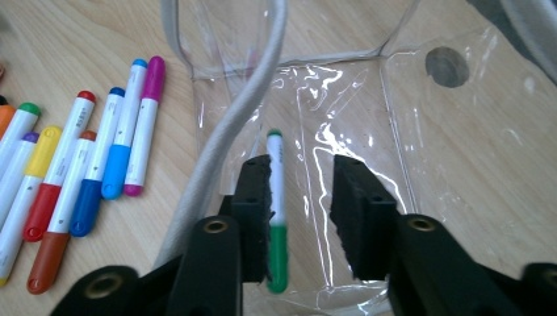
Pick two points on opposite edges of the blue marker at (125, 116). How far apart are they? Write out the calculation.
True span ≈ 13.1 cm
Endpoints: (109, 199), (137, 60)
Span in the image = √((137 - 109)² + (199 - 60)²) = 142 px
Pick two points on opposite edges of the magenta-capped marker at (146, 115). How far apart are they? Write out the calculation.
True span ≈ 13.2 cm
Endpoints: (131, 194), (159, 56)
Span in the image = √((159 - 131)² + (194 - 56)²) = 141 px
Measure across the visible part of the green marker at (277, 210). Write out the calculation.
True span ≈ 14.1 cm
Endpoints: (277, 129), (277, 292)
Span in the image = 292 - 129 = 163 px
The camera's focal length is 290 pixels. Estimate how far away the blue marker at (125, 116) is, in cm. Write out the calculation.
Depth = focal length × true span / span in the image = 290 × 13.1 / 142 = 26.8 cm
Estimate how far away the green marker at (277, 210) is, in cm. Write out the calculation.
Depth = focal length × true span / span in the image = 290 × 14.1 / 163 = 25.1 cm
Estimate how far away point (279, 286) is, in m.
0.24
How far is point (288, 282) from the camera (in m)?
0.24
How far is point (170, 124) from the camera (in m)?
0.27
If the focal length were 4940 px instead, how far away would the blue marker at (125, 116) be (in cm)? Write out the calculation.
Depth = focal length × true span / span in the image = 4940 × 13.1 / 142 = 455.7 cm
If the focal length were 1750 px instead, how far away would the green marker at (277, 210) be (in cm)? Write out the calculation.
Depth = focal length × true span / span in the image = 1750 × 14.1 / 163 = 151.4 cm
